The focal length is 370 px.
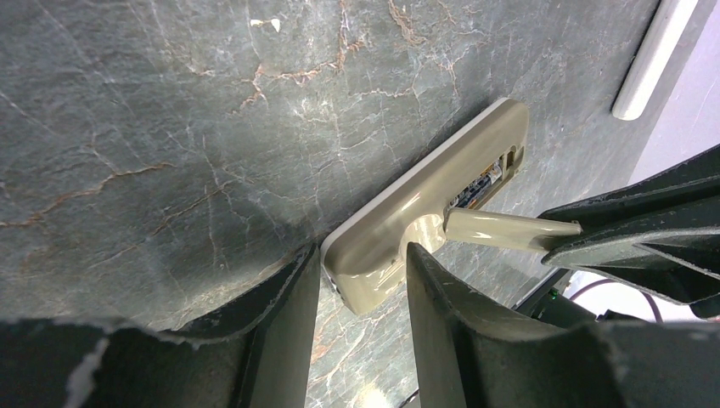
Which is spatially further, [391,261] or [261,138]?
[391,261]

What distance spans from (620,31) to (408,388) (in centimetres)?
33.0

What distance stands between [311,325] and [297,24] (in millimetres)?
94

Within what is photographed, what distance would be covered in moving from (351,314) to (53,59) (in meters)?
0.157

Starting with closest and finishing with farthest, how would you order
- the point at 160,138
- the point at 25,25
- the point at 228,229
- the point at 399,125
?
the point at 25,25, the point at 160,138, the point at 228,229, the point at 399,125

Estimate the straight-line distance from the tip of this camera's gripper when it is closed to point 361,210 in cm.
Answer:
1.8

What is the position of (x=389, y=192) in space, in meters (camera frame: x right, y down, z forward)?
(0.010, -0.005, 0.159)

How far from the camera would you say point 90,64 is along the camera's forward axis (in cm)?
7.8

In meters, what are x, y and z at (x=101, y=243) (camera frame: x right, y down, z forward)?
(-0.069, 0.010, 0.095)

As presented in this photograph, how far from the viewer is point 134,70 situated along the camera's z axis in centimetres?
8.4

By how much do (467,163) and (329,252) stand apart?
0.247ft

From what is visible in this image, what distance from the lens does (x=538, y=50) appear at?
0.207m

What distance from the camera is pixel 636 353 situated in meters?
0.032

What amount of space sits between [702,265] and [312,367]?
0.603 feet

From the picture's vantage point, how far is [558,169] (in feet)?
1.058

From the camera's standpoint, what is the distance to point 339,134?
134 millimetres

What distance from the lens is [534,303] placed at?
46.1 centimetres

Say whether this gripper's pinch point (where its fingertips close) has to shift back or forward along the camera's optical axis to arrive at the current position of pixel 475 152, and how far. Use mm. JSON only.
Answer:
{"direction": "forward", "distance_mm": 21}

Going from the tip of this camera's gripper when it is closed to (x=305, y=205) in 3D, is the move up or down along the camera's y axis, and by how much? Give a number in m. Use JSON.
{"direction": "up", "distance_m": 0.019}

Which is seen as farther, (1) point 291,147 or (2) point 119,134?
(1) point 291,147

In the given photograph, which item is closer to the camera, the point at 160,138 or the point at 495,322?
the point at 495,322

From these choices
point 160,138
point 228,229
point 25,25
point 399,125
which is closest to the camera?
point 25,25

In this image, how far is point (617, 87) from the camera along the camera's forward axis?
33.8cm

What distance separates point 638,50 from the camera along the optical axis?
330 mm

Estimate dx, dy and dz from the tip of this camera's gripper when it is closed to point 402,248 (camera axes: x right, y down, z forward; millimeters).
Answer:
(17, 0, 8)

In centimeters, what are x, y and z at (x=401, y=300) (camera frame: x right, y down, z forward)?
(2.2, 5.8, 22.4)

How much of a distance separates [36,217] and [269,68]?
0.222 feet
